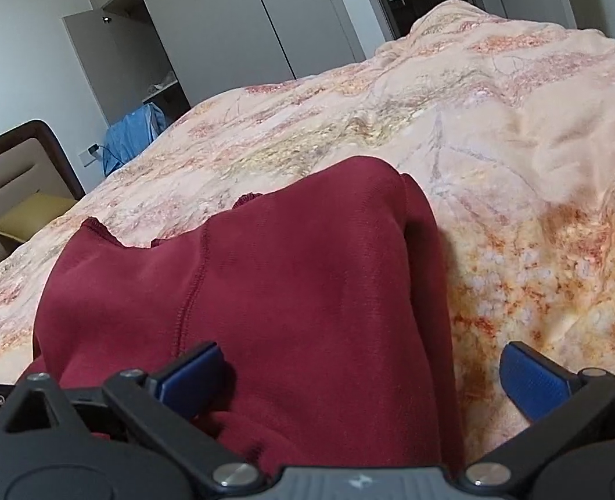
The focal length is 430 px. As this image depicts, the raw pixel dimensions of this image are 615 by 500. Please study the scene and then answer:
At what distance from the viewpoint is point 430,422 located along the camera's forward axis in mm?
96

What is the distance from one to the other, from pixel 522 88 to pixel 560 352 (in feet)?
0.901

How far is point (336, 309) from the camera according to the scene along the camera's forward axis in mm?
128

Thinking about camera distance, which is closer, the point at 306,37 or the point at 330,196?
the point at 330,196

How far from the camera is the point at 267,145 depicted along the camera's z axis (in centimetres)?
62.5

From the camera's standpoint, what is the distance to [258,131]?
33.78 inches

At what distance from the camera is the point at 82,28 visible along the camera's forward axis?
2729mm

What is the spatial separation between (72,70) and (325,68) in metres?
1.873

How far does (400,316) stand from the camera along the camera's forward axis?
11.5 centimetres

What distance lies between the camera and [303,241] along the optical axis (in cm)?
15.7

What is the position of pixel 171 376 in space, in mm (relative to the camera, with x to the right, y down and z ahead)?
(-36, 32, 104)

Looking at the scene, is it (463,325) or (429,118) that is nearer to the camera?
(463,325)

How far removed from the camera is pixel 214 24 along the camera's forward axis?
276.3cm

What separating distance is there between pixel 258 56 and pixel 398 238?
303.1 cm

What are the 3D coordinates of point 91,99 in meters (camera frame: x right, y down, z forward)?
(-1.640, -1.095, 2.788)

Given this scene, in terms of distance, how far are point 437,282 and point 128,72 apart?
145.66 inches

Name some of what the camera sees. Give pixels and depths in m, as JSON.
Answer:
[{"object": "bed cover", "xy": [590, 190], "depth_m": 0.181}, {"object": "yellow pillow", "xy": [29, 220], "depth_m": 1.741}, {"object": "open wardrobe", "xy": [137, 56], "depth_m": 3.273}, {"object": "blue cloth", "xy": [131, 132], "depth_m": 2.742}]

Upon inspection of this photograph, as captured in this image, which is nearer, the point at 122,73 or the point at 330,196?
the point at 330,196
